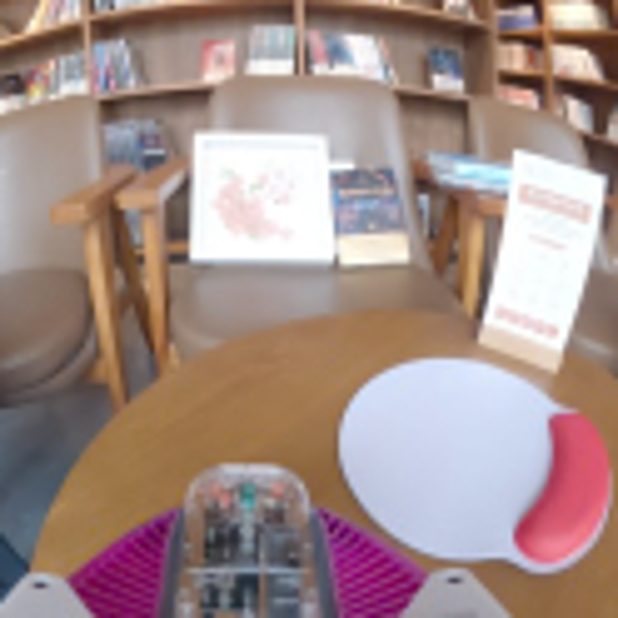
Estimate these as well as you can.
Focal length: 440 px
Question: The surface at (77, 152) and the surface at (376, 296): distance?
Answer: About 752 mm.

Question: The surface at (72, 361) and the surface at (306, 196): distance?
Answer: About 574 mm.

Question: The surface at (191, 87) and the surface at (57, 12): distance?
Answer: About 743 mm.

